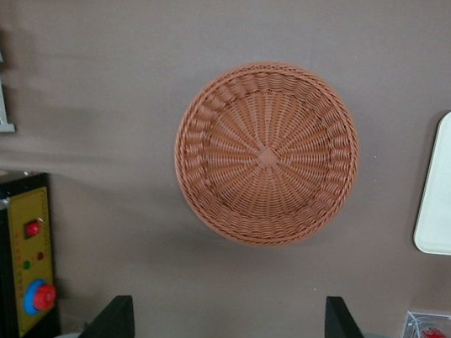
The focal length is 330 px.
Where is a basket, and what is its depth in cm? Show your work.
Location: (267, 144)
Edges: (175, 154), (358, 154)
Size in the image = 358 - 175 = 183 px
Actual size ~ 29.4 cm
Depth = focal length * actual size / size in the image = 330 * 29.4 / 183 = 53.0 cm
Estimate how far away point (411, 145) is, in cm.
58.0
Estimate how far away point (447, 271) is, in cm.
63.6
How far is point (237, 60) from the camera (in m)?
0.540
